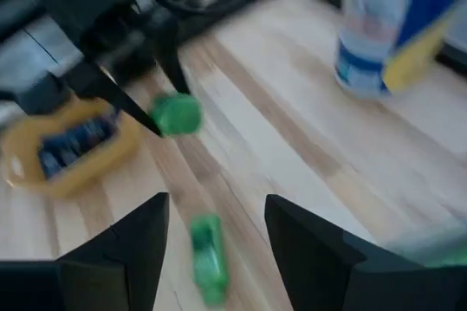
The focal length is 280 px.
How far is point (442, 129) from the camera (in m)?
0.33
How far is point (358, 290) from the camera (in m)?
0.06
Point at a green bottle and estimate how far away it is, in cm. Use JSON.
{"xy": [210, 267], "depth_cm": 30.7}
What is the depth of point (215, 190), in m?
0.38
